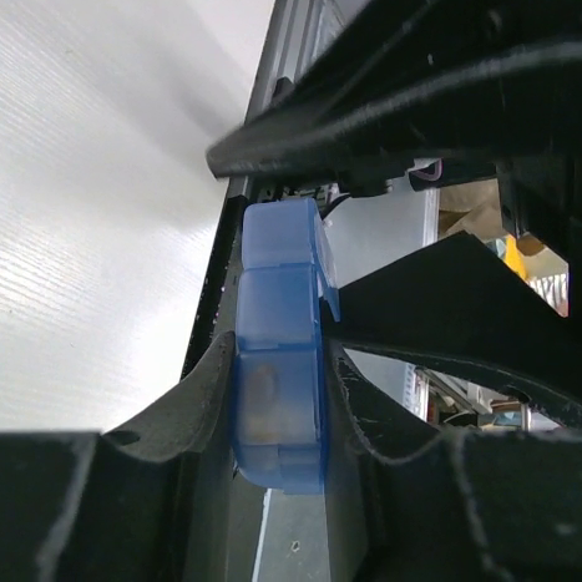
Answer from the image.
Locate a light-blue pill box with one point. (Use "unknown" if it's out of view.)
(278, 396)
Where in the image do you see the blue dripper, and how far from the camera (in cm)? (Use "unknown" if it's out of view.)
unknown
